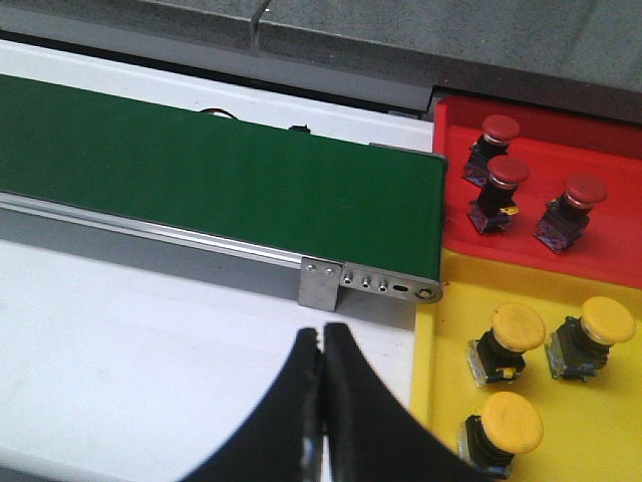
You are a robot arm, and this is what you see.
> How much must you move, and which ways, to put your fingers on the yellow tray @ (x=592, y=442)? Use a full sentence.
Along the gripper's own axes, the yellow tray @ (x=592, y=442) is offset from the fingertips by 20.5 centimetres to the right, 21.5 centimetres down and 20.3 centimetres forward.
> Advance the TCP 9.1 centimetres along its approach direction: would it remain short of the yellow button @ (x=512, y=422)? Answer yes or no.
yes
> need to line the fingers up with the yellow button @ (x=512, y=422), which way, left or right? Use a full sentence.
The side of the gripper that the yellow button @ (x=512, y=422) is on is the right.
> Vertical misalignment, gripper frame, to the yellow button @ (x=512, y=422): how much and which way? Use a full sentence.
To line the gripper up with the yellow button @ (x=512, y=422) in its own frame, it must move 15.0 centimetres down.
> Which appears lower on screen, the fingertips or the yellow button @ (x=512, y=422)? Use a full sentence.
In the frame, the yellow button @ (x=512, y=422) appears lower than the fingertips.
